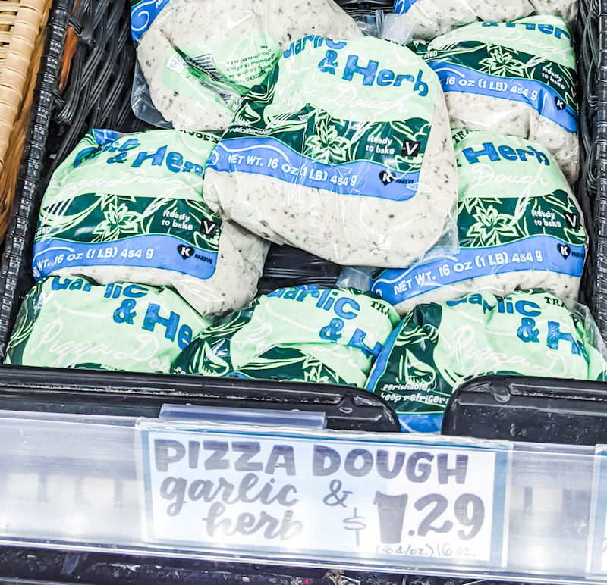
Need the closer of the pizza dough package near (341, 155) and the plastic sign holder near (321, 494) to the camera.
the plastic sign holder
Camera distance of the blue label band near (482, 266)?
approximately 59.2 cm
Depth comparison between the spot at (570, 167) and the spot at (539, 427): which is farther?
the spot at (570, 167)
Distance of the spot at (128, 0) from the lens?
approximately 72.1 cm
